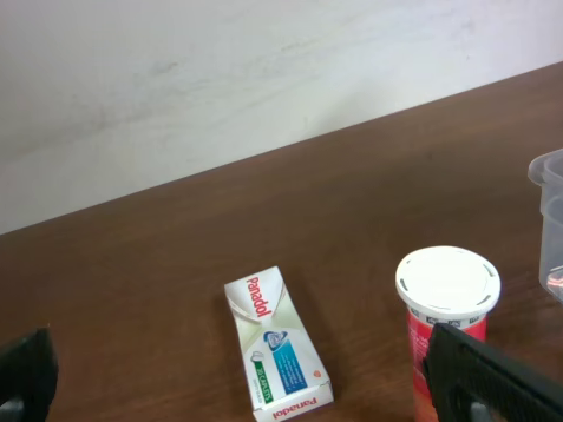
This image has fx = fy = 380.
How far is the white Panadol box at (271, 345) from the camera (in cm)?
26.7
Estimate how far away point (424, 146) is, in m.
0.498
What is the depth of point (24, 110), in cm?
55.7
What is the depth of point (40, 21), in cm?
50.6
